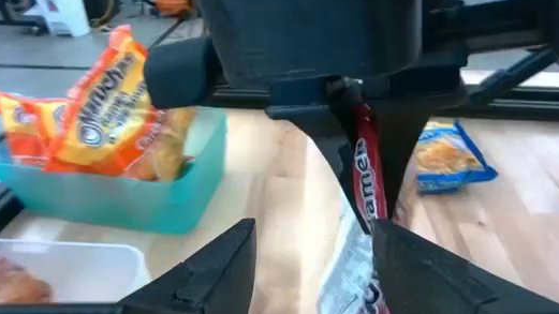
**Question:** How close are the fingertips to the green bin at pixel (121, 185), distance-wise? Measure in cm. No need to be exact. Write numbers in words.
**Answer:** twenty-two centimetres

